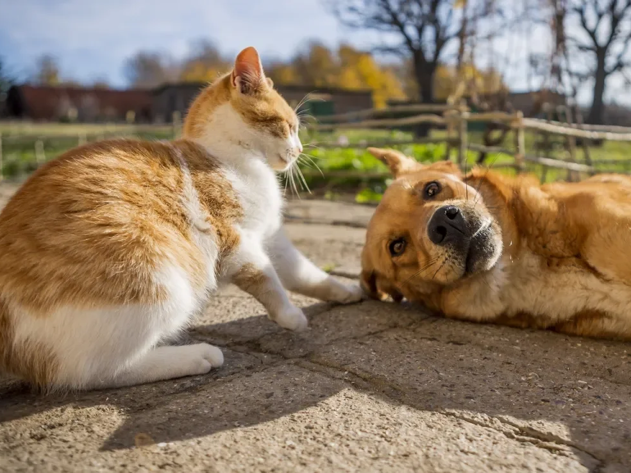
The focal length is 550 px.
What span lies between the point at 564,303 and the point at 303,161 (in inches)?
72.0

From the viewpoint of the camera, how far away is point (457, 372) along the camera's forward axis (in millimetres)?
2139

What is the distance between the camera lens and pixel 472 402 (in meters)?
1.86

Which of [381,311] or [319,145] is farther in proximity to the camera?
[319,145]

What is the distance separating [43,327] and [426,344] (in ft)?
5.09

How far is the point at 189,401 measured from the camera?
6.21 feet

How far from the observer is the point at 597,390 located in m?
1.93

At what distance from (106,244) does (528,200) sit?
198 cm

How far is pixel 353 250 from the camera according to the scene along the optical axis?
4833 millimetres

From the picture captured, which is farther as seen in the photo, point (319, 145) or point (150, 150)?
point (319, 145)

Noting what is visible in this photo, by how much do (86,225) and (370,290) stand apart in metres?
1.79

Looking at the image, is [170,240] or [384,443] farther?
[170,240]

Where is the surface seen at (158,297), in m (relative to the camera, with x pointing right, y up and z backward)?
(-0.55, -0.22, -1.96)

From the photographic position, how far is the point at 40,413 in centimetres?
181

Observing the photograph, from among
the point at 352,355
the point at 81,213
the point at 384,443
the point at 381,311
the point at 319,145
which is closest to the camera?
the point at 384,443

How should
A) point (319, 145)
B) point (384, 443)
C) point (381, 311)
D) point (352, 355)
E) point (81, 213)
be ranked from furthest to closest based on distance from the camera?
point (319, 145) > point (381, 311) > point (352, 355) > point (81, 213) > point (384, 443)

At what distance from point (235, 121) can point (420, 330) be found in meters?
1.39

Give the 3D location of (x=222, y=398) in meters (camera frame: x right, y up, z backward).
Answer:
(-0.32, -0.56, -1.91)

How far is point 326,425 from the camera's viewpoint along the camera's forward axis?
1.69 metres

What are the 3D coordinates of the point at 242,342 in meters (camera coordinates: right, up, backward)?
(-0.34, -0.49, -2.58)

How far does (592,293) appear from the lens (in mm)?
2517

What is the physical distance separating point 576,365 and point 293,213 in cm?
528

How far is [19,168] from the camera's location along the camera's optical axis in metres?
16.4
